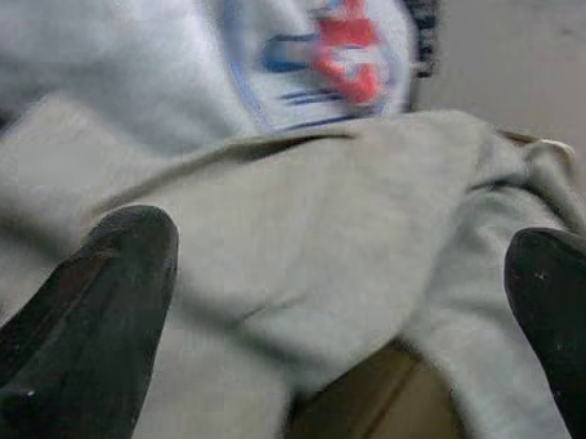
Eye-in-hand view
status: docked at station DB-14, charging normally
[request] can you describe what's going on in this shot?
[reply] it's a blurry close-up of rumpled, light-coloured fabric, with two dark gripper fingertips at the left and right edges. near the top there's white material with a red and blue design on it. a bit of brown shows at the bottom, and there's a plain grey area in the top right.
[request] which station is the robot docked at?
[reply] it's docked at station DB-14.
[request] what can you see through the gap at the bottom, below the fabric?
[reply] there's a brown surface down there that looks a bit like cardboard.
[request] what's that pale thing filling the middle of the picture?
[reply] a crumpled piece of fabric
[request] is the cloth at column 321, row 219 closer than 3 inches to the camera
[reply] no
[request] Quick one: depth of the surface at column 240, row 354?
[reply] around 5.9 inches
